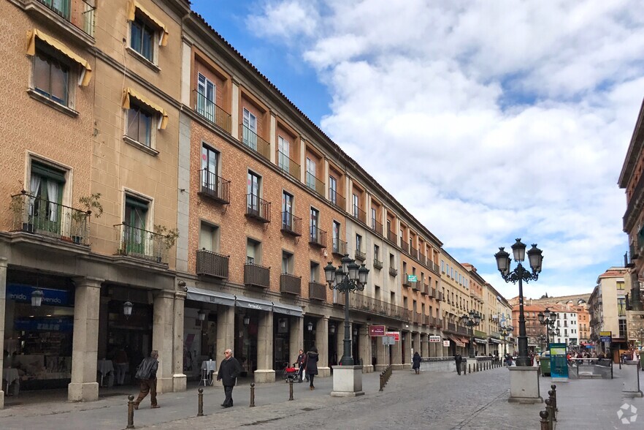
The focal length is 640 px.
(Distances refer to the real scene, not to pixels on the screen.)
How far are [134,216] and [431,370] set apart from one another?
105 feet

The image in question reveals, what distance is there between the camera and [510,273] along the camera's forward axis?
19359 millimetres

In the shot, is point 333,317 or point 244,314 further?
point 333,317

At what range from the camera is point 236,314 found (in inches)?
1190

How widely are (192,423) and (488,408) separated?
7.87 meters

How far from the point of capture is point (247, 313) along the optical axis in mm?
30531

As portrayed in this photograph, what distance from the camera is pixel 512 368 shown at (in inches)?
718

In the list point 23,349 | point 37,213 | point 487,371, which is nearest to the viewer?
point 37,213

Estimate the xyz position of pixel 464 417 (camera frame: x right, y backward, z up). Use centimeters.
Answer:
(325, -1476, -464)

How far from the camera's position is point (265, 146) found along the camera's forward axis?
29.6m

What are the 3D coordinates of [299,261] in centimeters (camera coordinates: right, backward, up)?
(-115, -3234, -233)

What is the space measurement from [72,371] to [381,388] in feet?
35.7

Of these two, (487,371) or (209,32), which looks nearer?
(209,32)

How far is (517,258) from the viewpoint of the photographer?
18.8 m

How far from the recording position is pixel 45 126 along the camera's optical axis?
1708cm

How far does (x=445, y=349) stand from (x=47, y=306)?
53.5m

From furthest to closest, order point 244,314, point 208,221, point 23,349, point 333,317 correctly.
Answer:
point 333,317 → point 244,314 → point 208,221 → point 23,349

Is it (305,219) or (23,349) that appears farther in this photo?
(305,219)

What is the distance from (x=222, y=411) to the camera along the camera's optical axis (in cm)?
1587

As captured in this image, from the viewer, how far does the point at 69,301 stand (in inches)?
789

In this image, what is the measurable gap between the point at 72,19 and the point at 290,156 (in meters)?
15.9

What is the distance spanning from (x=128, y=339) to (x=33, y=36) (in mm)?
12613

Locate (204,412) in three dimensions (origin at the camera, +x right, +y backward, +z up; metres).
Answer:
(-2.81, -15.48, -4.74)
